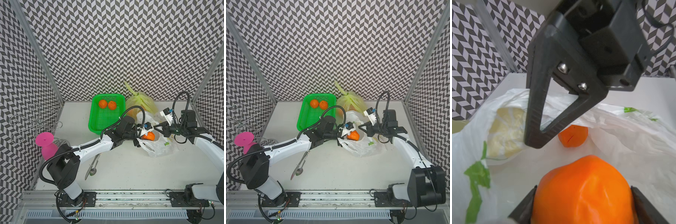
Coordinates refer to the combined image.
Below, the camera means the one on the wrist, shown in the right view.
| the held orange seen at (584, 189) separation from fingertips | 31 millimeters |
